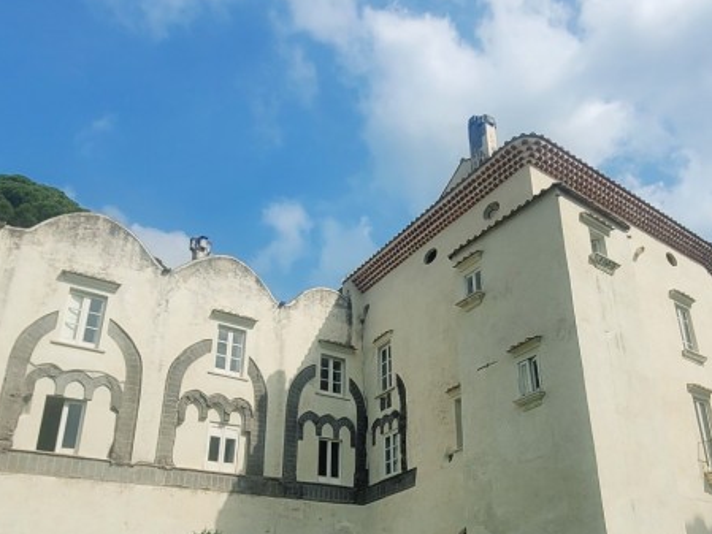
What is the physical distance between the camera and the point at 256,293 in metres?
22.3

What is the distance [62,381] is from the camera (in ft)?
60.6

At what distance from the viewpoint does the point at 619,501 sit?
1124 cm

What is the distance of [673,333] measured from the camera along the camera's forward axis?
16.2 m

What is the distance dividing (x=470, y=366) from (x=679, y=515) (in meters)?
6.08

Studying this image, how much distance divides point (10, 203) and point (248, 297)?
15782 millimetres

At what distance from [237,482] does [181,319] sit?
534 cm

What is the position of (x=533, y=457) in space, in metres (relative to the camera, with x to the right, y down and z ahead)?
(3.91, 4.19, 12.70)

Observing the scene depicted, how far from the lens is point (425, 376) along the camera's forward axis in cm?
1936

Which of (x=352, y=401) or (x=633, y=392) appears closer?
(x=633, y=392)

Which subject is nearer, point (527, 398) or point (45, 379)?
point (527, 398)

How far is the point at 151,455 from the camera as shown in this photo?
18.2 metres

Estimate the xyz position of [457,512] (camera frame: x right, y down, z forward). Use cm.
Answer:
(282, 682, 1612)

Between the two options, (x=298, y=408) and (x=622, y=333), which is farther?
(x=298, y=408)

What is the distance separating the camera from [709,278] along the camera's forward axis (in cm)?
1999

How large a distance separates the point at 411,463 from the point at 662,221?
35.4 ft

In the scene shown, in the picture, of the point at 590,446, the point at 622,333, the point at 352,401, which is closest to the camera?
the point at 590,446

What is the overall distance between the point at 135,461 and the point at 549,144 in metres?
14.3

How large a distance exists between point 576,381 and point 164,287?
44.1ft

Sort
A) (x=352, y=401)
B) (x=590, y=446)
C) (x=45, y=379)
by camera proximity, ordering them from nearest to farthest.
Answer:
(x=590, y=446) < (x=45, y=379) < (x=352, y=401)

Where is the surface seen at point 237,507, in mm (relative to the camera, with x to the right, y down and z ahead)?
(-3329, 7190, 18355)

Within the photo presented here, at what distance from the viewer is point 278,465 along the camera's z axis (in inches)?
769

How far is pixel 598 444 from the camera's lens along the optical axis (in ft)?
38.1
